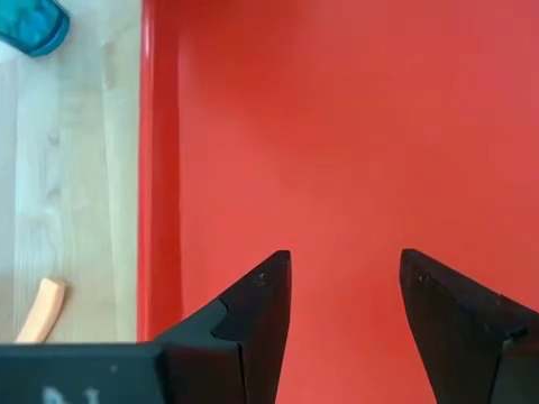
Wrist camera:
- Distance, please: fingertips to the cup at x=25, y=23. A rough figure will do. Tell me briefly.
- The cup at x=25, y=23 is 40 cm away.
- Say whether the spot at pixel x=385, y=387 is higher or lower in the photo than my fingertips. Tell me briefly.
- The spot at pixel x=385, y=387 is lower in the photo.
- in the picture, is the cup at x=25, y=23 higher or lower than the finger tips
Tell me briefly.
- The cup at x=25, y=23 is higher in the picture.
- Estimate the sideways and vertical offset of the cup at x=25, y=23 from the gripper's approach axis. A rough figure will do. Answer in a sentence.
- The gripper should go 28 cm to the left and 10 cm up.
